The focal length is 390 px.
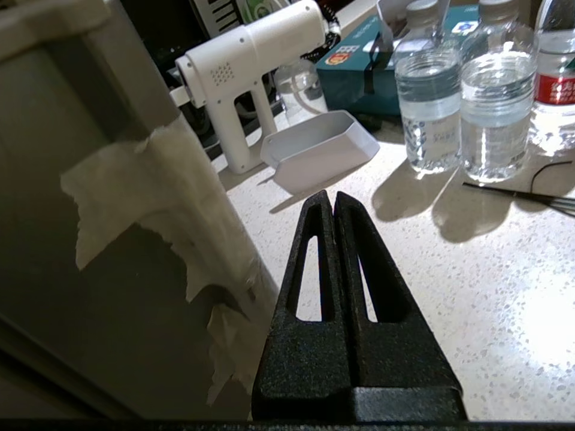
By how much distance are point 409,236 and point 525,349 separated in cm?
15.3

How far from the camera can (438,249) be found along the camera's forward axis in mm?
384

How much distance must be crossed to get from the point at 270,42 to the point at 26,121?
47.5cm

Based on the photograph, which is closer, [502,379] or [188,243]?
[188,243]

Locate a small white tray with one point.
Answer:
(319, 149)

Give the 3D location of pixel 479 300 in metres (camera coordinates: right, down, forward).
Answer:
(0.167, 0.074, 0.331)

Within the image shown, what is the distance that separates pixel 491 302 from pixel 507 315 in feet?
0.053

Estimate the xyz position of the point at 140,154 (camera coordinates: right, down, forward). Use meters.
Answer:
(-0.035, -0.014, 0.092)

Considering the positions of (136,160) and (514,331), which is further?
(514,331)

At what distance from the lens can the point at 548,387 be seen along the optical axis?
0.875 feet

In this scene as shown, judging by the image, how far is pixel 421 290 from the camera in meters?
0.357

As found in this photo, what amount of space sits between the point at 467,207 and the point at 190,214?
0.376 m

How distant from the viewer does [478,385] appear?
28.2 cm

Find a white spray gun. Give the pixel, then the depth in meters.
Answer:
[251,65], 0.512 meters

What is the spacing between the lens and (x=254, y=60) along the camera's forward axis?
0.512 m

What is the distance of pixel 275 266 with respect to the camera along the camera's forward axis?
17.09 inches

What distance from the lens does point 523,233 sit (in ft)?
1.195

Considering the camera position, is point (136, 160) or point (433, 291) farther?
point (433, 291)

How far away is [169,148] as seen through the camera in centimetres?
9.0
